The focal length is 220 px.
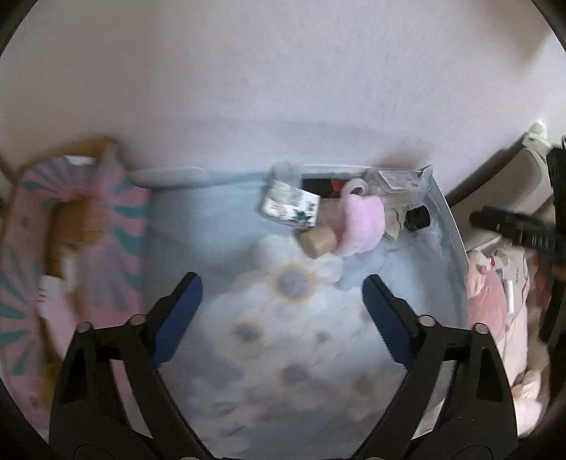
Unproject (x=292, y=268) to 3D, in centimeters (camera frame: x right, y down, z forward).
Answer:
(1.8, 4.4, 26.9)

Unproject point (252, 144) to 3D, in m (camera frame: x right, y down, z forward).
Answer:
(-0.030, -0.100, 0.230)

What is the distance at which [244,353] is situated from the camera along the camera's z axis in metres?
0.214

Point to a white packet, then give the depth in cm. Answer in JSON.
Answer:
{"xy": [288, 207], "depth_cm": 27.2}

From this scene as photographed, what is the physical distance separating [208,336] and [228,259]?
9.6 centimetres

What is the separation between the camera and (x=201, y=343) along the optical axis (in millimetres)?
210

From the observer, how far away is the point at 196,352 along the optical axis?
20.4 centimetres

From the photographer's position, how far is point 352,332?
244 millimetres

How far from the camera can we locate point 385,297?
0.085m

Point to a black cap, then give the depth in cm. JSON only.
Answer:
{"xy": [417, 216], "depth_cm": 29.4}

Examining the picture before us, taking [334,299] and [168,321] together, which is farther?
[334,299]

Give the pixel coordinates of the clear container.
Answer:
(403,184)

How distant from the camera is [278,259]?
0.270 metres

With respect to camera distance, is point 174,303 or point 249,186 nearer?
point 174,303

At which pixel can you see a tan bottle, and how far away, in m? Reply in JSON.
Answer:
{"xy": [318, 242], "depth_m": 0.255}

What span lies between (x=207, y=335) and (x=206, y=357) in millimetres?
26

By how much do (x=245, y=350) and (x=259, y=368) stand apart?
26 millimetres

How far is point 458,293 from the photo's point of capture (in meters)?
0.290

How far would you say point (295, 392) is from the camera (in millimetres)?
200

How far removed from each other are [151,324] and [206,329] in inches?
6.72

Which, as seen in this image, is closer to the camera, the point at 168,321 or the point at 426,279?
the point at 168,321
